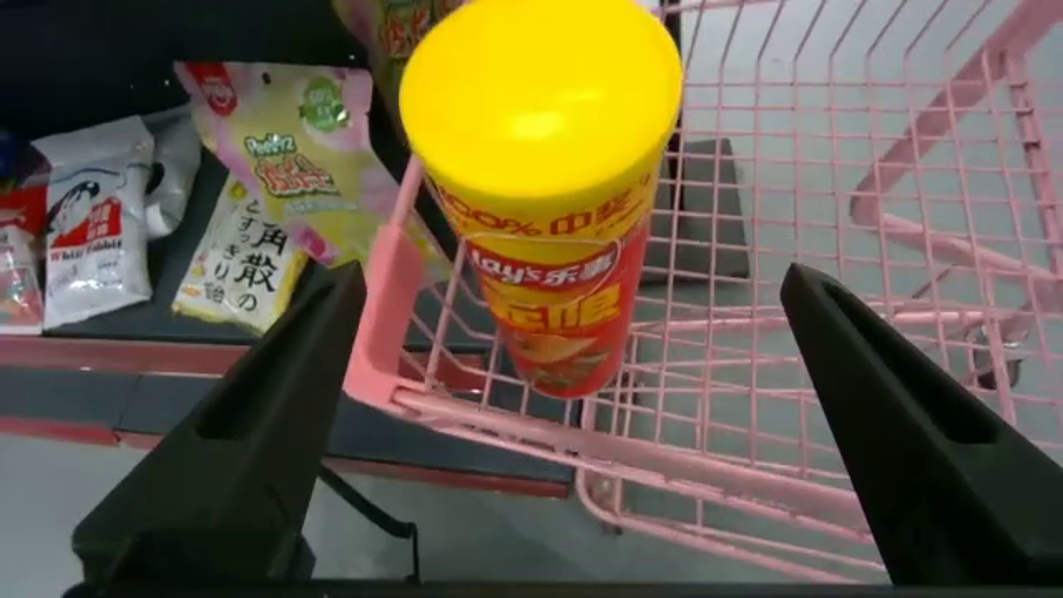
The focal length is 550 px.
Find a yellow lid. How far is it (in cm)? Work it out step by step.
Location: (540, 92)
Edges: (401, 99), (678, 99)
Span in the image = 678 - 401 = 277 px
Physical span ≈ 6.9 cm
Depth = focal length · physical span / span in the image = 550 · 6.9 / 277 = 13.7 cm
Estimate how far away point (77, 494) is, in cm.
108.5
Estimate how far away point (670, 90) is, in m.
0.132
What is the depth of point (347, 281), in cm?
11.2
